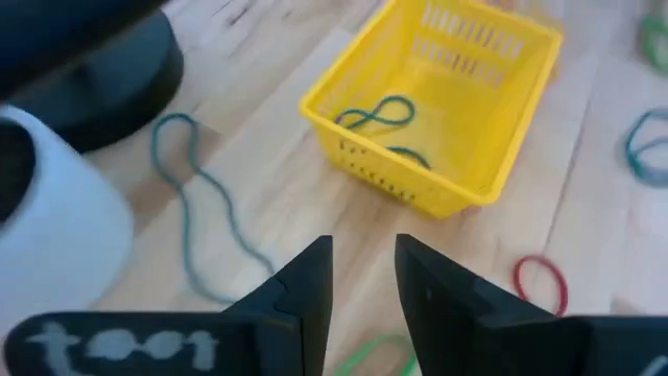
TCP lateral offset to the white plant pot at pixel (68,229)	left by 133 mm
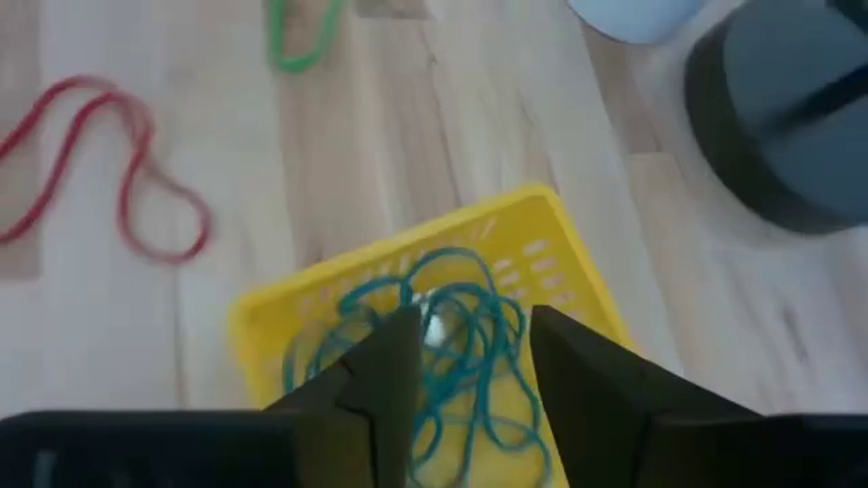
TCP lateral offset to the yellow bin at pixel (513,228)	right by 18 mm
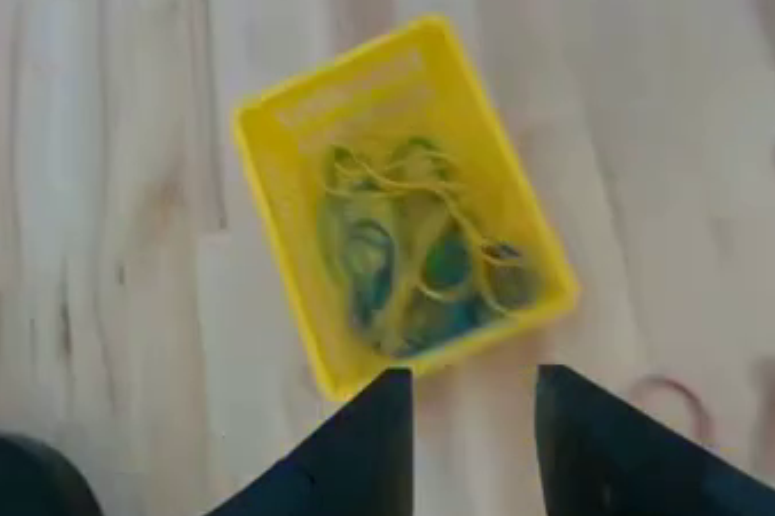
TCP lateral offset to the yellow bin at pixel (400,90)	left by 18 mm
